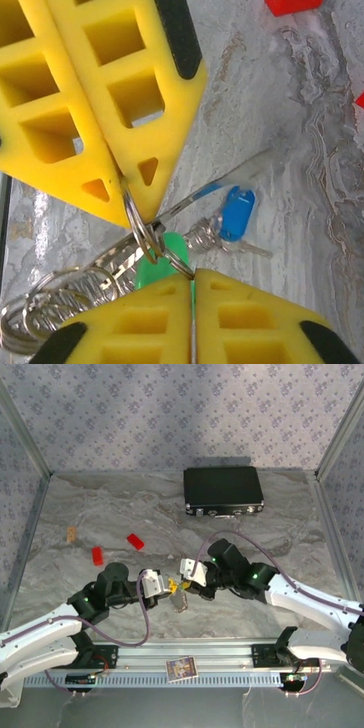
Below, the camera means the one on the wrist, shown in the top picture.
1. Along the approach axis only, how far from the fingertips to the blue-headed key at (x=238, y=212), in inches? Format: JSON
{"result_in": 5.7}
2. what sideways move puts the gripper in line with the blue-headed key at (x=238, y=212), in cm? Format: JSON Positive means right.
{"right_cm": 3.7}
